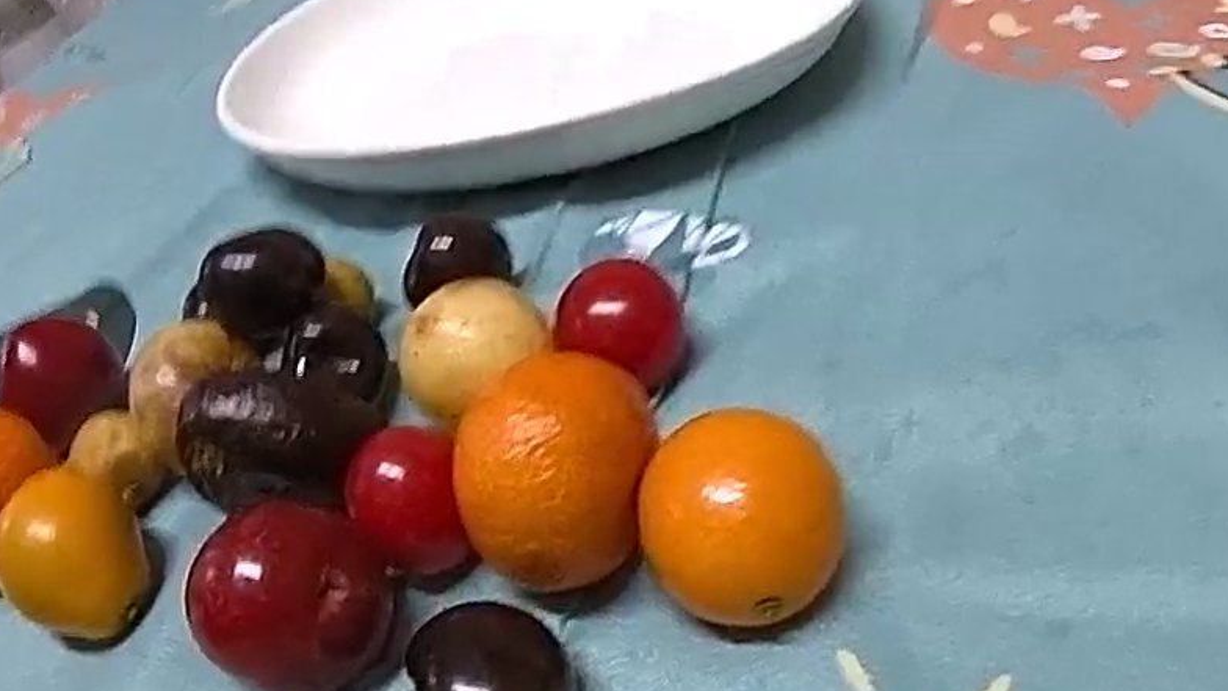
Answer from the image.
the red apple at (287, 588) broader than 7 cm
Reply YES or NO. NO
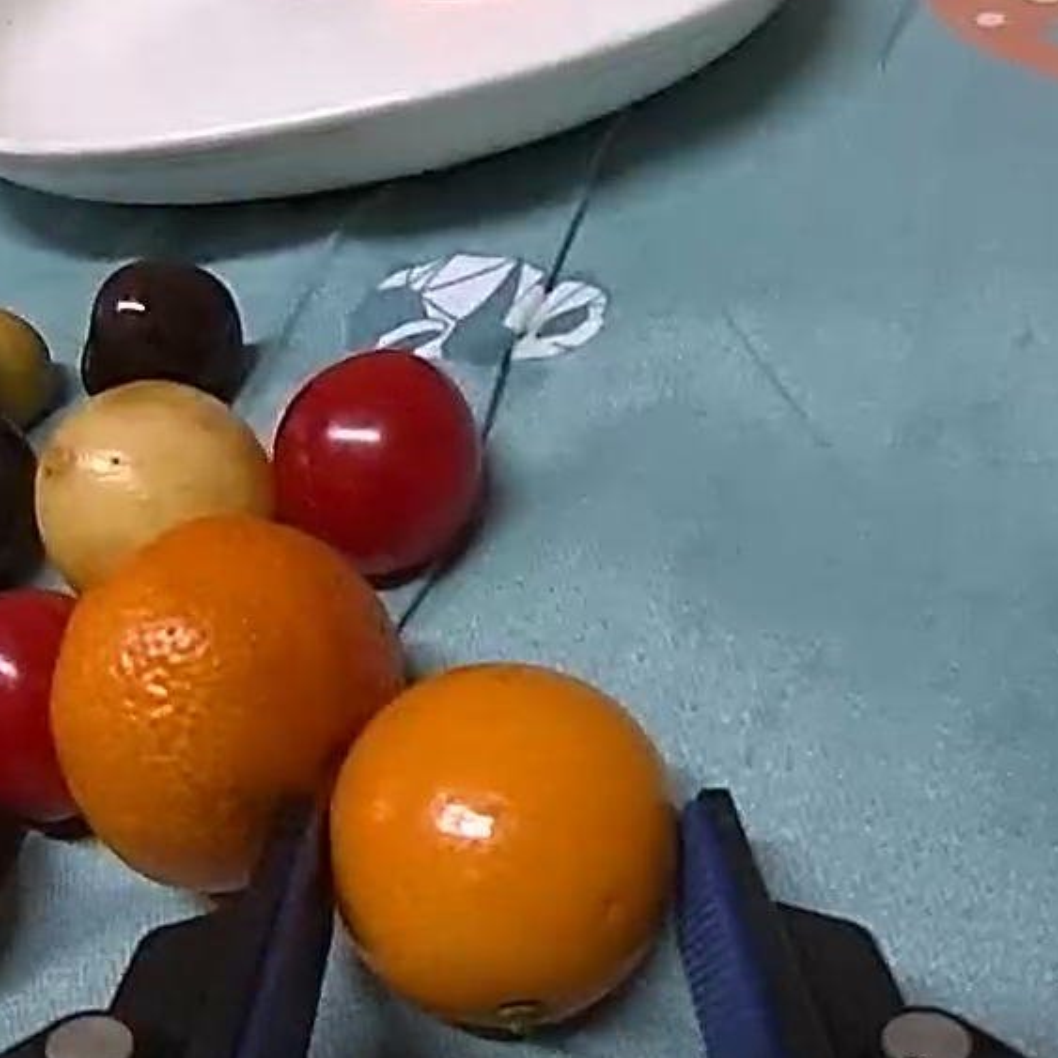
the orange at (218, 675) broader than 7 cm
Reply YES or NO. NO
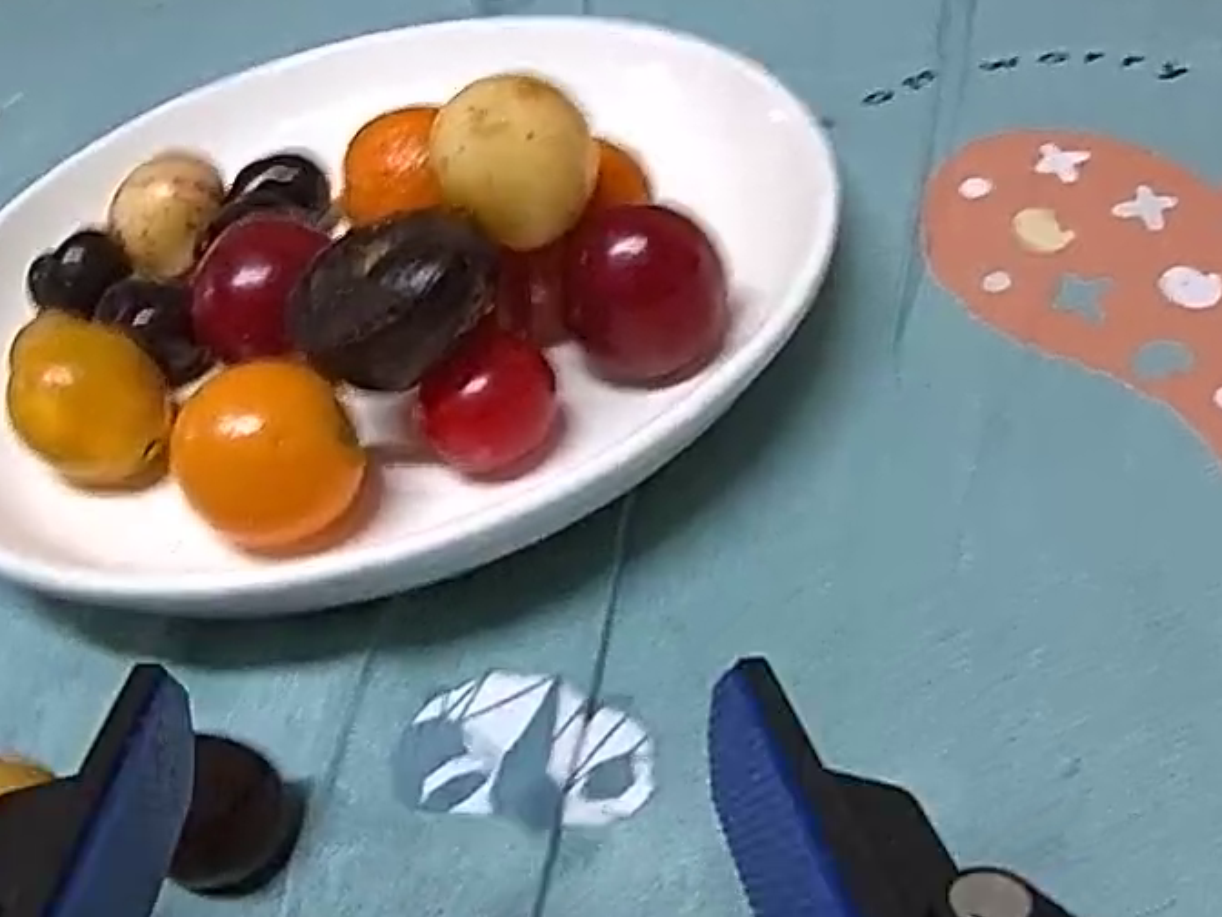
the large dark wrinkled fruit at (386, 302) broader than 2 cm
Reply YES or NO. YES
